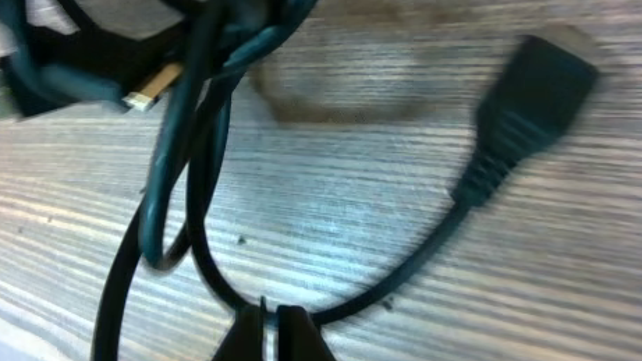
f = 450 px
To pick up the plug at (535,98), how wide is it across, in millimeters? A rough figure will do. Use a full sentence.
The estimated width of the plug at (535,98) is 21 millimeters.
what length is the plug at (535,98)
(in millimeters) A rough figure will do. Use a full sentence.
The span of the plug at (535,98) along its longest direction is 54 millimeters.
